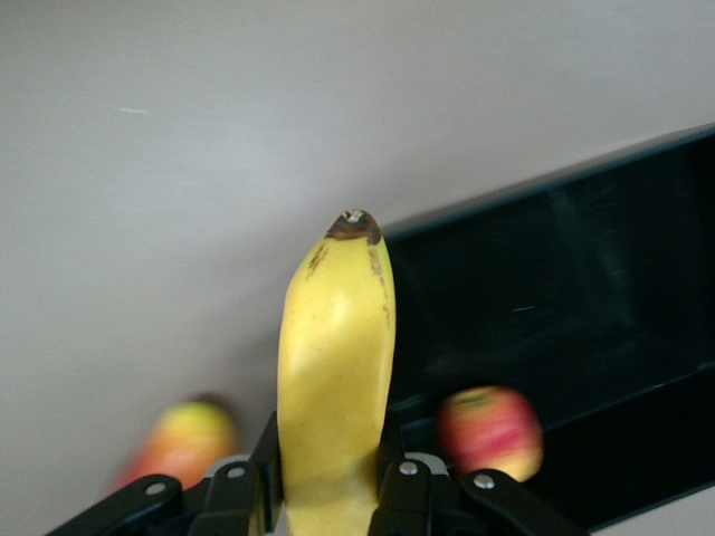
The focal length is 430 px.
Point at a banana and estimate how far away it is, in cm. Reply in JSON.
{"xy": [336, 346], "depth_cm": 13.0}
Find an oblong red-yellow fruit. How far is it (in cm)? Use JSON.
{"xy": [194, 434], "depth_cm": 30.5}
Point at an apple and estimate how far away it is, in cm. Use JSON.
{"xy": [487, 424], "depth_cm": 31.8}
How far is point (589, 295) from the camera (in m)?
0.369
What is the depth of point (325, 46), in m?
0.307
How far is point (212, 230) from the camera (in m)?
0.321
